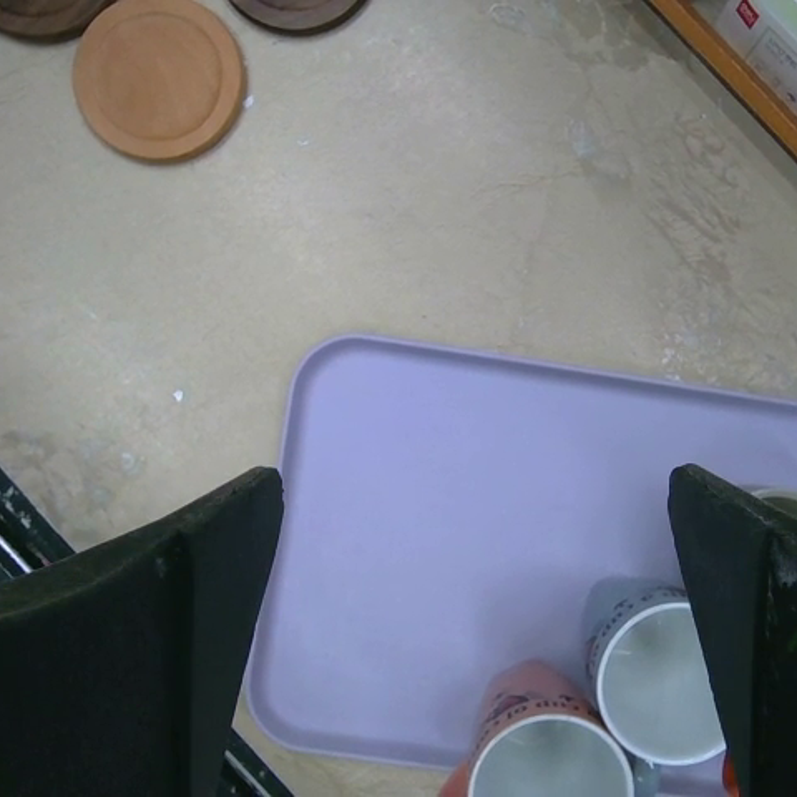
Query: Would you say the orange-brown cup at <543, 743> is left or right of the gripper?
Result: right
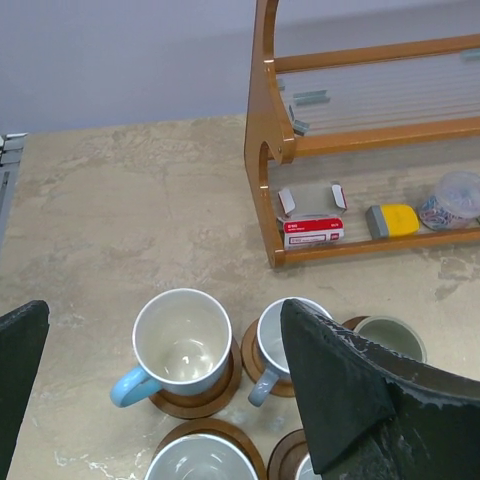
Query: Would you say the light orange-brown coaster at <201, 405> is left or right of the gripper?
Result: right
